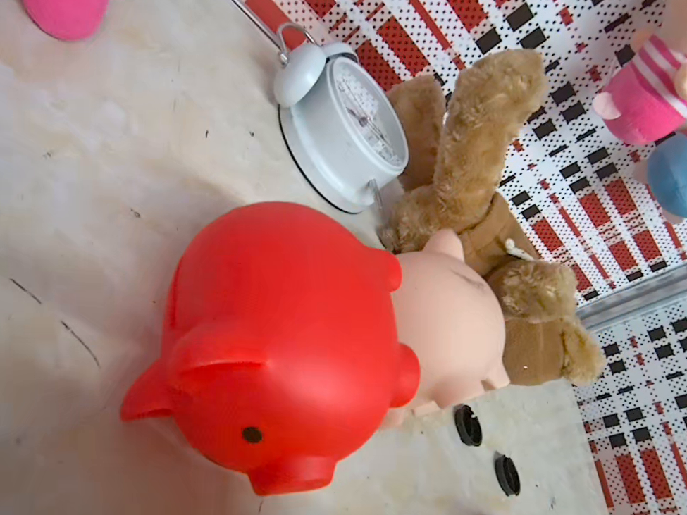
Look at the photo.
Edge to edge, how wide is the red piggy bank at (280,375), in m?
The span of the red piggy bank at (280,375) from edge to edge is 0.101 m.

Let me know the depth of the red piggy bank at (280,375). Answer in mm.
The camera sees the red piggy bank at (280,375) at a depth of 167 mm.

